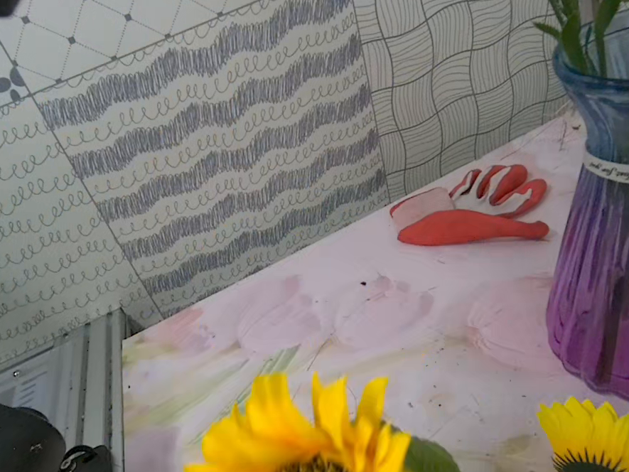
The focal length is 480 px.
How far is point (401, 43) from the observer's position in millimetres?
594

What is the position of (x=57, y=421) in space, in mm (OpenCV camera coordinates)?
(-267, 180, 478)

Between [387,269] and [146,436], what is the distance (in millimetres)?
289

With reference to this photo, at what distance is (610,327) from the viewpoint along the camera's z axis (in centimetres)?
30.9

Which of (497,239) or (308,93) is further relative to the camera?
(308,93)

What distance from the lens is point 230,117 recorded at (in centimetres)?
55.7

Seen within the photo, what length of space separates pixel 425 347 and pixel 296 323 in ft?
0.455

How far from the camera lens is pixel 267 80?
21.86 inches

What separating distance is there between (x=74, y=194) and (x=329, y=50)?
1.076 feet

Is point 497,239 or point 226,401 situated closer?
point 226,401

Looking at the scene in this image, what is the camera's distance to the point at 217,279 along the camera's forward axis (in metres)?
0.642

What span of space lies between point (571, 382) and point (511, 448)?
2.74 inches

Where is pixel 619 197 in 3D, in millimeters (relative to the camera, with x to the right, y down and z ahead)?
(168, -19, 270)

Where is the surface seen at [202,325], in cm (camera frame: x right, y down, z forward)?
(-12.8, 9.7, 53.8)

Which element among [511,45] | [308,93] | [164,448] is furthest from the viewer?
[511,45]

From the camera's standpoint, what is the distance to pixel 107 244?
0.569 metres

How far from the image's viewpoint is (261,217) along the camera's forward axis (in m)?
0.627

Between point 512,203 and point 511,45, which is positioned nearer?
point 512,203

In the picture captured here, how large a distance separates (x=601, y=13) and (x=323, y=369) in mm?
319

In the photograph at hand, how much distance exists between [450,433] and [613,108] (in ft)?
0.756

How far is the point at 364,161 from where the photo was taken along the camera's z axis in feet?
2.114

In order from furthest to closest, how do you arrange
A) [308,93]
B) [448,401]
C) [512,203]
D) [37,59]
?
[308,93], [512,203], [37,59], [448,401]

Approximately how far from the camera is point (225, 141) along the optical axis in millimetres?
567
